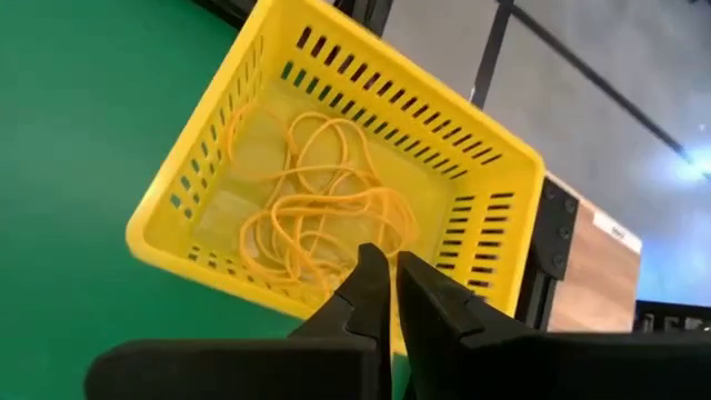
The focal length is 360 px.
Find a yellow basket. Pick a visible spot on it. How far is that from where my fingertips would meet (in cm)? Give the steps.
Where the fingertips would meet: pixel (395, 263), depth ≈ 10.9 cm
Yellow basket: pixel (182, 211), depth ≈ 13.3 cm
Ahead = object depth − fingertip depth = 13.3 − 10.9 = 2.4 cm
Right of the fingertips ≈ -7.6 cm
Down from the fingertips ≈ -1.5 cm
Total distance = √(ahead² + right² + down²) = √(2.4² + (-7.6)² + (-1.5)²) = 8.1 cm
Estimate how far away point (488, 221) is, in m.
0.189
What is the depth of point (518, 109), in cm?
150.9
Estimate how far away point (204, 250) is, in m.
0.160
